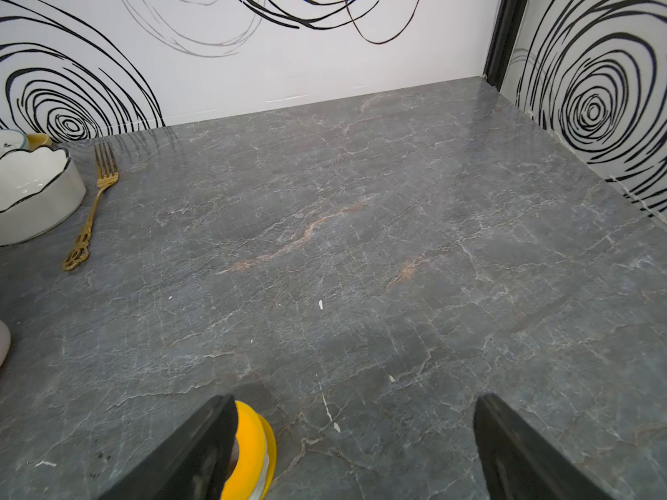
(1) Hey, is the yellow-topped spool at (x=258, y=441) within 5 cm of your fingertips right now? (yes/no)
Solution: No
